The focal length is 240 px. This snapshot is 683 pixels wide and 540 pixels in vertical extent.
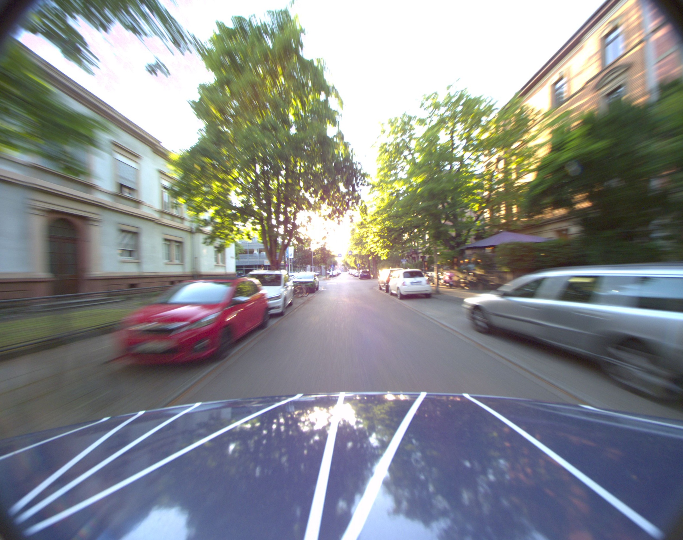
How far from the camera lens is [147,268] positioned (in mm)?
14226

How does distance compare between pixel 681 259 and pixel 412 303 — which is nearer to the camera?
pixel 681 259

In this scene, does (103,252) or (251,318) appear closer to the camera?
(251,318)

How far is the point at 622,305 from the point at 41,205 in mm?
16539

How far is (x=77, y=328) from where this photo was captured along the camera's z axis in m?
6.92

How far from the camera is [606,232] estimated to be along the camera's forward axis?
754 cm

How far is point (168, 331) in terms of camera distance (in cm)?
375

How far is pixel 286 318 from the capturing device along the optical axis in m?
8.80

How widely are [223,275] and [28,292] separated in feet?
44.4

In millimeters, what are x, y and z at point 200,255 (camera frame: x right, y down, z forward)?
(-11298, -1369, 19076)

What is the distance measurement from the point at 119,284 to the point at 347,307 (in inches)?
466

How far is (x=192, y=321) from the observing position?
396cm

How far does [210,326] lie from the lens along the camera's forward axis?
401 centimetres

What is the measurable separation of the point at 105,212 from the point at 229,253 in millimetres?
12148

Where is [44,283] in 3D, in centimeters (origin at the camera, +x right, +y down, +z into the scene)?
(-1140, 41, 915)

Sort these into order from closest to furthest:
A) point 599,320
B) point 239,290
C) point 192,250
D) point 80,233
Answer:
point 599,320
point 239,290
point 80,233
point 192,250

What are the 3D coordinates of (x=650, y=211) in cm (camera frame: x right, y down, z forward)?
(809, -160, 630)

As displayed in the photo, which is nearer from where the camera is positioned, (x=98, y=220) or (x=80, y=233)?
(x=80, y=233)

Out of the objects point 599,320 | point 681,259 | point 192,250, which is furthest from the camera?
point 192,250

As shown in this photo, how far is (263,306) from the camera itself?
21.2 ft

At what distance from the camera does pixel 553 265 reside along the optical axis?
1104 cm

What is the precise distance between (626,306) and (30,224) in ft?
53.6

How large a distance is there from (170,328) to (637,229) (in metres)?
11.6
